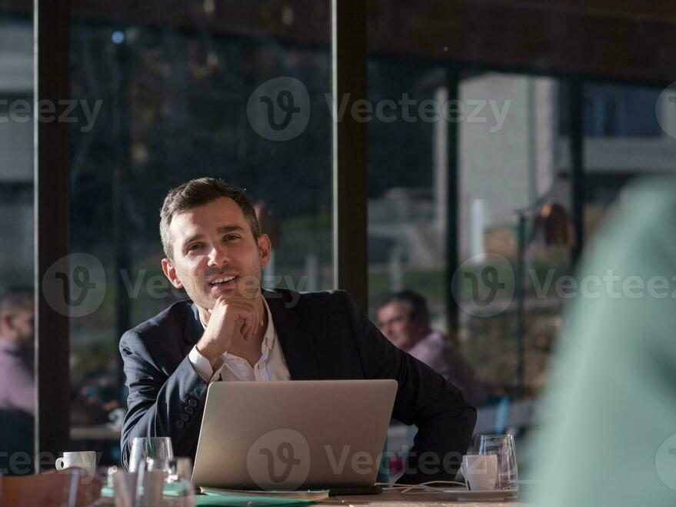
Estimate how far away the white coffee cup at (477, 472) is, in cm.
279.5
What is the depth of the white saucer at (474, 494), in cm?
267.6
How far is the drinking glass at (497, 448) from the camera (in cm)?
279.9
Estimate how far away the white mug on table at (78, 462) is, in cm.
268.2
